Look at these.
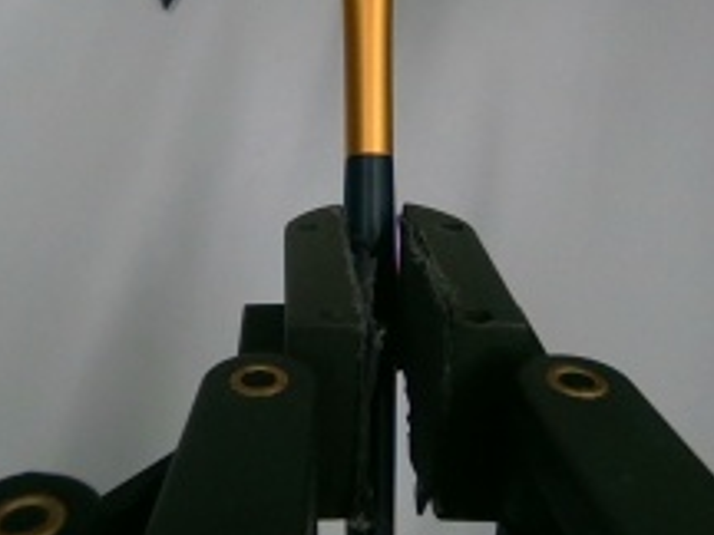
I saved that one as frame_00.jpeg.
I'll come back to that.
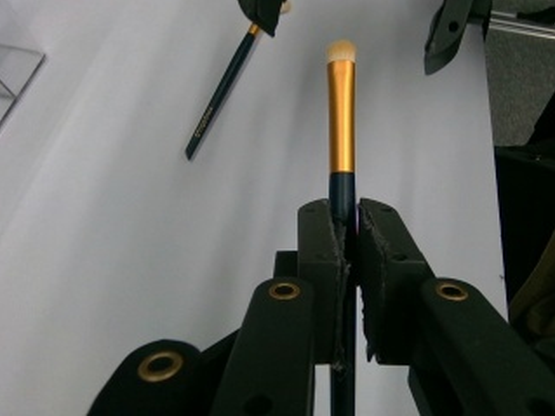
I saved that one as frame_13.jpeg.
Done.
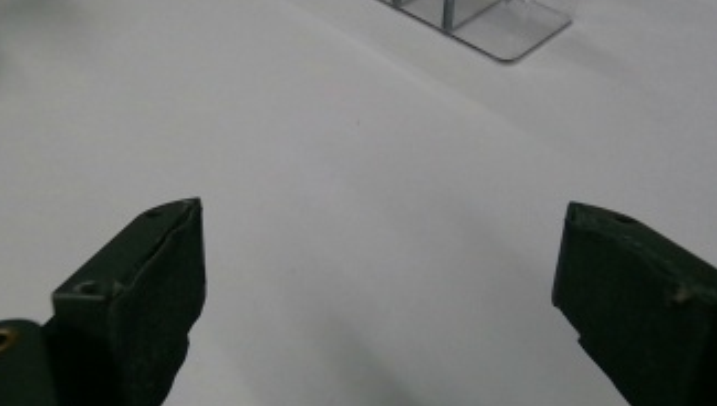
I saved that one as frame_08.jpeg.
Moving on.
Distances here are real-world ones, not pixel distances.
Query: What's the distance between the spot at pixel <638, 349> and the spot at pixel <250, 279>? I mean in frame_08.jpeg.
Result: About 141 mm.
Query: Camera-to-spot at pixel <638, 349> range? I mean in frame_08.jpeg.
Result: About 76 mm.
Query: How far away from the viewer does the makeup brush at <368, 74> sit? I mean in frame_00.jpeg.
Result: About 91 mm.
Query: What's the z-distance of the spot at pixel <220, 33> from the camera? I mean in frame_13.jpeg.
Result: About 283 mm.
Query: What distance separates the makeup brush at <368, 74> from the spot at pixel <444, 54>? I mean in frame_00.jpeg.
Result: About 158 mm.
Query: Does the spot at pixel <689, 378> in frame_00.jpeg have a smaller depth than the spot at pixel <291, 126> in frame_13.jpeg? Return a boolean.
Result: True
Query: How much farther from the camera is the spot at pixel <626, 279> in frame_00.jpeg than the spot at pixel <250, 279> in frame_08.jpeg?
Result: 32 mm.
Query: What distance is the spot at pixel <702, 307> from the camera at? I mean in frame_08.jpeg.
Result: About 66 mm.
